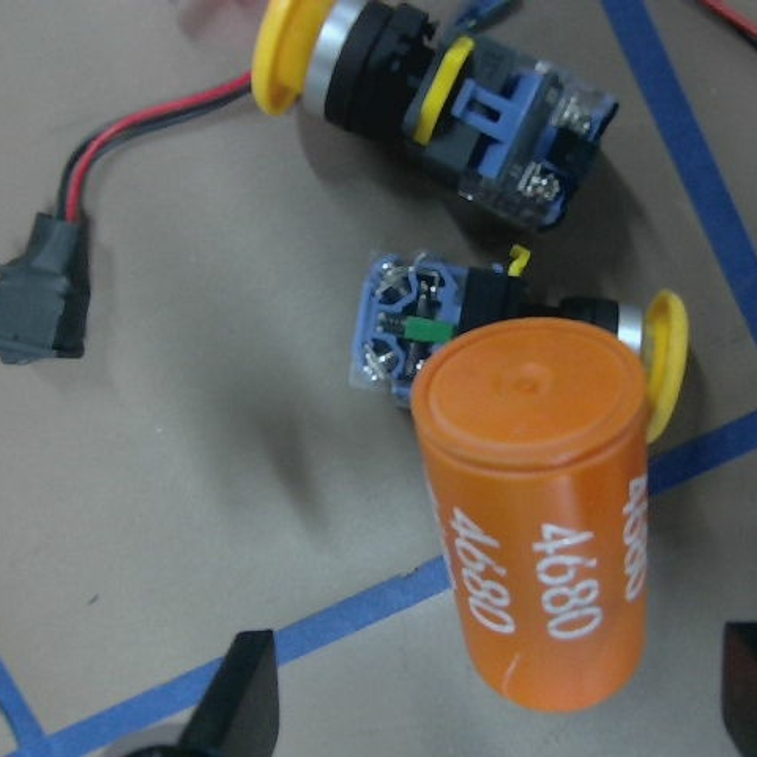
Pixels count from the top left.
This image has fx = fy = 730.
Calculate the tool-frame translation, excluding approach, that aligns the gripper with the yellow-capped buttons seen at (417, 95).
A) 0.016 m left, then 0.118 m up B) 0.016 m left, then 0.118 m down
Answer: A
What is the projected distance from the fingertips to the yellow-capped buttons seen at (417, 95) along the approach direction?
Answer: 0.007 m
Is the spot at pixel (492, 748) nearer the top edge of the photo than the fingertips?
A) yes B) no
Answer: B
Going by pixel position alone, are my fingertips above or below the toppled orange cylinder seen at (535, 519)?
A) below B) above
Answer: A
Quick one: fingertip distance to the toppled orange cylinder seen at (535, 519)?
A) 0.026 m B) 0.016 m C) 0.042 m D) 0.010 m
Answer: C
